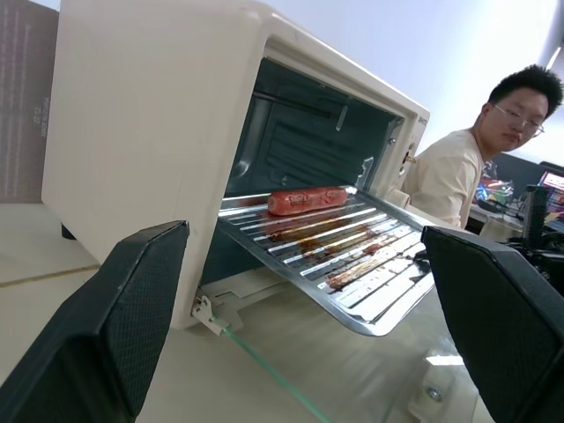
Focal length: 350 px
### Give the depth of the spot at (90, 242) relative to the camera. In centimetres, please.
In camera coordinates, the spot at (90, 242) has a depth of 26.4 cm.

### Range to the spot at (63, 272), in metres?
The spot at (63, 272) has a depth from the camera of 0.281 m.

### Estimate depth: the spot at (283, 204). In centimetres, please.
Looking through the camera, the spot at (283, 204) is about 31.0 cm away.

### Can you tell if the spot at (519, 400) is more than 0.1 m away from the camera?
no

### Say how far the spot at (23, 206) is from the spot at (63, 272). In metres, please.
The spot at (23, 206) and the spot at (63, 272) are 0.122 m apart.

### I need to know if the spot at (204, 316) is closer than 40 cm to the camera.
yes

